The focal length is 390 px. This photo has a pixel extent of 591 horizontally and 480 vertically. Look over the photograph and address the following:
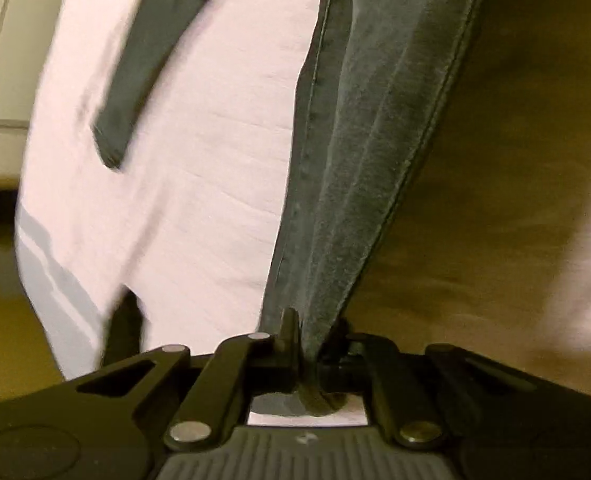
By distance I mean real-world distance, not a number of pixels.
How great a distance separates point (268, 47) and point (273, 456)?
0.936ft

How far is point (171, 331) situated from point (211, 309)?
0.089 m

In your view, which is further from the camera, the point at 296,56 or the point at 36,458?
the point at 296,56

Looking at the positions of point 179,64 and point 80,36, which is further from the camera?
point 80,36

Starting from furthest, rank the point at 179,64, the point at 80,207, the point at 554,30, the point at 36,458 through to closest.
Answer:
the point at 80,207 > the point at 179,64 > the point at 554,30 > the point at 36,458

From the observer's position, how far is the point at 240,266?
307 millimetres

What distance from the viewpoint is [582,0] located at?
12.0 centimetres

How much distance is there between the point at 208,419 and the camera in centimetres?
6.5

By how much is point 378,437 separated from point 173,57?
0.416 m

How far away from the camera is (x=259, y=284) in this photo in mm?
290

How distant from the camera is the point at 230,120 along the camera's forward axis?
0.309 meters

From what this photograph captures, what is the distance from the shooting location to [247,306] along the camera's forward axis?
303 millimetres

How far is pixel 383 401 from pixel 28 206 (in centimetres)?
110.3

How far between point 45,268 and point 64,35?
553 millimetres

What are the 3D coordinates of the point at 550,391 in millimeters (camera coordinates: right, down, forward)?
(50, 30, 62)

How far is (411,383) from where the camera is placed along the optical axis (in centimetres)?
7.7

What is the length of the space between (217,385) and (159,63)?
16.17 inches

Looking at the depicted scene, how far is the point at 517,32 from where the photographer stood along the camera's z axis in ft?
0.477

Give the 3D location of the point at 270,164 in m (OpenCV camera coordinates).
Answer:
(-0.018, -0.053, 0.275)

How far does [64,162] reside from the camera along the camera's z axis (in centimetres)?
64.7

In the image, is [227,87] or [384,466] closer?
[384,466]

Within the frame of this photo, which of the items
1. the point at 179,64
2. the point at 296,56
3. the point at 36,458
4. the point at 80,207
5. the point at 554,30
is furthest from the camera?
the point at 80,207

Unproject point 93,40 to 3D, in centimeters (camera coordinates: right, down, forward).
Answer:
(-36.3, -35.3, 56.3)
